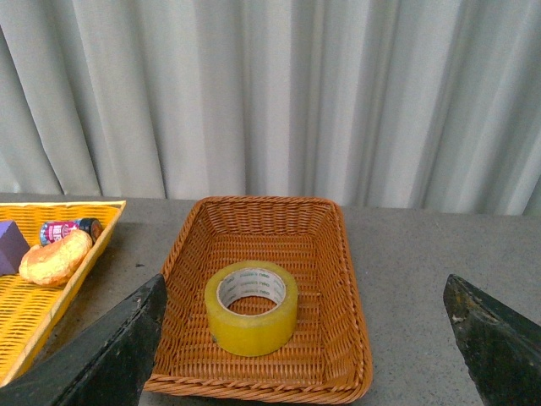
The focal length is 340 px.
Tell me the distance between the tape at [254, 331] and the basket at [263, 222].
25.5 centimeters
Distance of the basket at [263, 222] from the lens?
58.9 centimeters
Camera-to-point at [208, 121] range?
62.0 centimeters
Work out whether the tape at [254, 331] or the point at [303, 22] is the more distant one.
the point at [303, 22]
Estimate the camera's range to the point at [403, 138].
63.5 centimeters
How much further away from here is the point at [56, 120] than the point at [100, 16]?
10.2 centimeters
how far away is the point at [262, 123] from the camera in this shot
64.1 centimeters
